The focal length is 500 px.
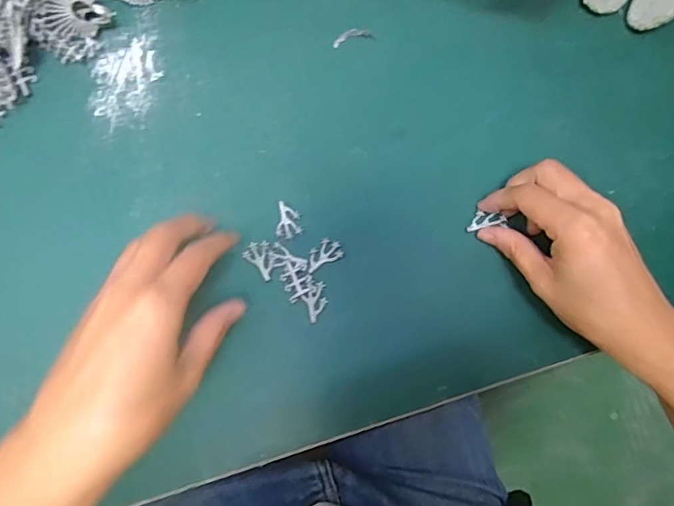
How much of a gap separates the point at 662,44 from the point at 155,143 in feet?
1.230

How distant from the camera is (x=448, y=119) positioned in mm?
353

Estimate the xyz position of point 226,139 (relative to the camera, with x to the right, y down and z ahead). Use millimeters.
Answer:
(-78, -79, 348)

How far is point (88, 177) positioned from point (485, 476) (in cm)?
40.8

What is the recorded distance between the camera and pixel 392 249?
0.335m

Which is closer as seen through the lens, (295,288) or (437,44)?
(295,288)

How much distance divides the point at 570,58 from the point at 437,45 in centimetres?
9.9

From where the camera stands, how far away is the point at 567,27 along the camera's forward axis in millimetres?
374

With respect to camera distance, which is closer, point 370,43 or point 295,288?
point 295,288

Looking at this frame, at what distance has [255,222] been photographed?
1.094ft

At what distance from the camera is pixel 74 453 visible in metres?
0.203

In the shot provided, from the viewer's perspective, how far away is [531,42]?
1.217 ft

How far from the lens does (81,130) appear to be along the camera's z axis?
344mm

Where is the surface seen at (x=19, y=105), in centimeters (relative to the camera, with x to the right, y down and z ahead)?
(-22.0, -10.2, 34.2)

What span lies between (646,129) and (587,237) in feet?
0.451

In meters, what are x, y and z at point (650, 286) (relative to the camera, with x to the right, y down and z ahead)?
(0.176, 0.019, 0.285)

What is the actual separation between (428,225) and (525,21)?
173 millimetres

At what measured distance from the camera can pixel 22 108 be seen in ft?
1.123

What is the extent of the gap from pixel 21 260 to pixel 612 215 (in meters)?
0.367

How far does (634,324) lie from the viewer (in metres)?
0.278
